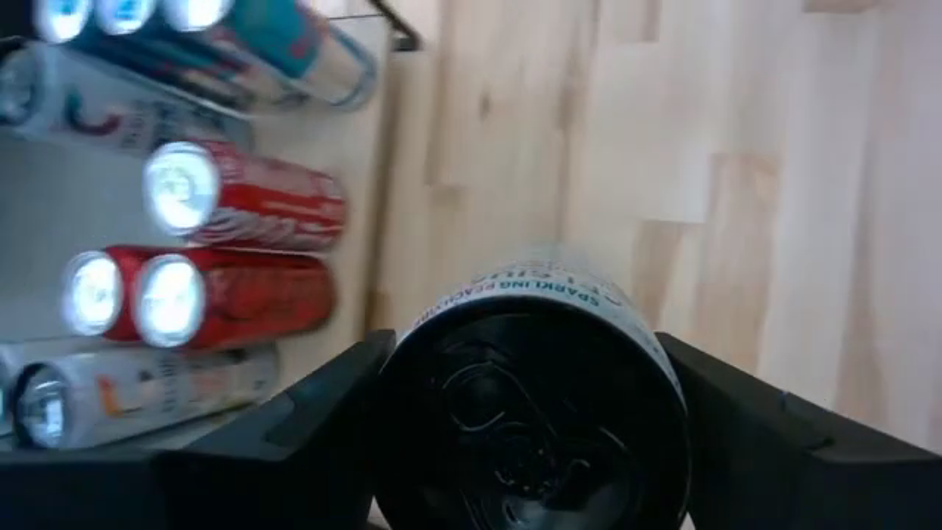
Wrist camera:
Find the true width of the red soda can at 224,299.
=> 6cm
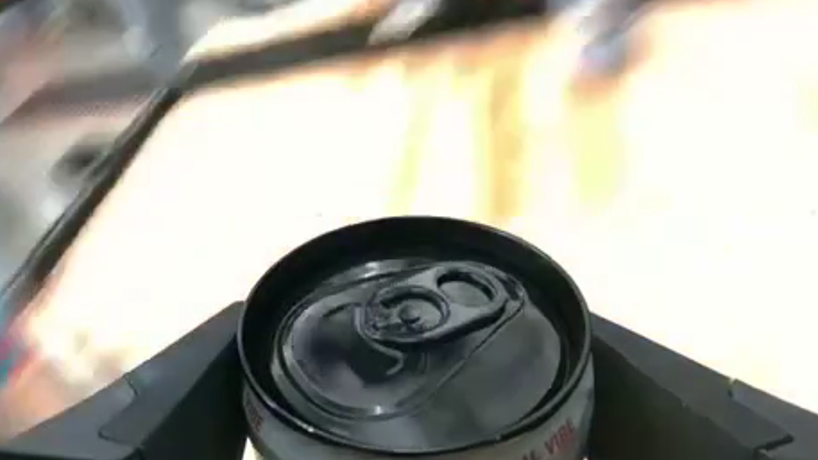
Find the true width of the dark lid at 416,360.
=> 4cm
